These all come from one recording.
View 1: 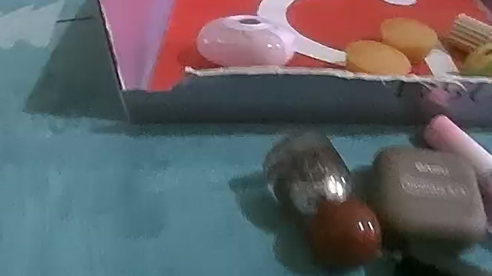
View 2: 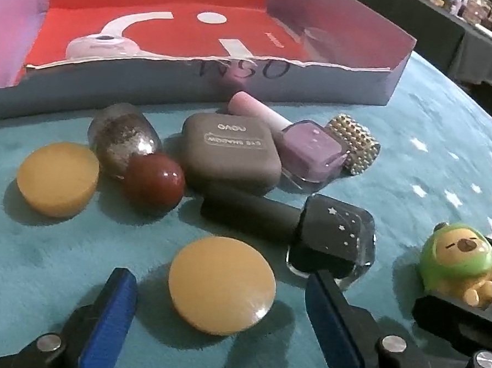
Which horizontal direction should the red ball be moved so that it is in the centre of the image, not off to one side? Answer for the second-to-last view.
left
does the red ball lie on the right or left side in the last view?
left
